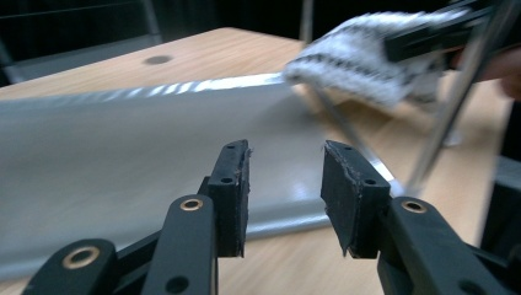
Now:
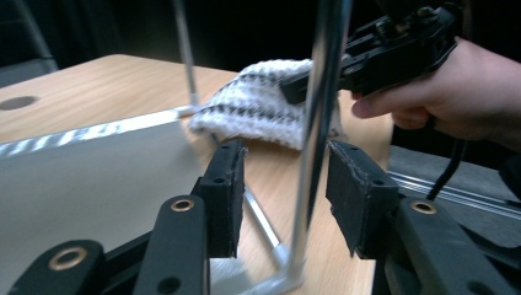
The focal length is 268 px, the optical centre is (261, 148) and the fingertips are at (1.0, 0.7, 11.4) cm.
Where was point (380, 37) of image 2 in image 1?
out of view
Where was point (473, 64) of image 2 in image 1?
out of view
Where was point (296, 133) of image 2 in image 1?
[391, 92]
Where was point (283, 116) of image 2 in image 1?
[380, 73]
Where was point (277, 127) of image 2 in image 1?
[371, 83]
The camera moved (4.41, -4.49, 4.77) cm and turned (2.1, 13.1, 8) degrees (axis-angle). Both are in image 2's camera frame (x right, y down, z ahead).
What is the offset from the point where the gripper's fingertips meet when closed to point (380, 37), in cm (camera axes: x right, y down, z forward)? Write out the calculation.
Same point in image 1: out of view, so can't triangulate
Depth by eye ≈ 21.8 cm
Right of the camera = (x - centre x) · depth / focal length = (380 - 261) · 21.8 / 268 = 9.7 cm
Down from the camera = (y - centre y) · depth / focal length = (37 - 148) · 21.8 / 268 = -9.0 cm
Offset = (right, down, depth) - fingertips = (9.7, -9.0, 21.8) - (1.0, 0.7, 11.4) = (8.7, -9.7, 10.4) cm
Between the fingers? no
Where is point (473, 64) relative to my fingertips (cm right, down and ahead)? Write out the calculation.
Same point in image 1: out of view, so can't triangulate
Depth by eye ≈ 19.9 cm
Right of the camera ≈ 16.0 cm
Down from the camera ≈ -6.3 cm
Offset = (right, down, depth) - fingertips = (16.0, -6.3, 19.9) - (1.0, 0.7, 11.4) = (15.0, -7.0, 8.5) cm
Between the fingers? no
